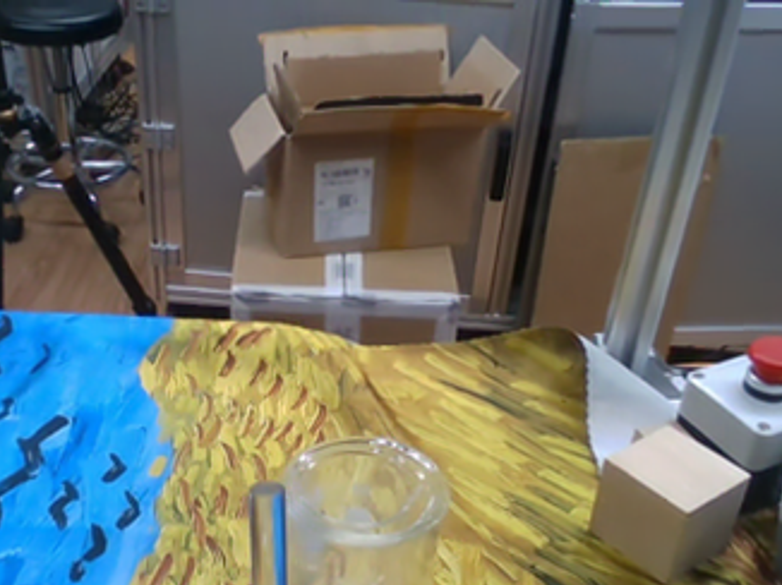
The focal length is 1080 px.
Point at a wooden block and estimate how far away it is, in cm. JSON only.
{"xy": [670, 487], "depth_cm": 62.0}
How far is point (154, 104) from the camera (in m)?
2.08
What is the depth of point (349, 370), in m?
0.80
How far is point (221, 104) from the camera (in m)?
2.06
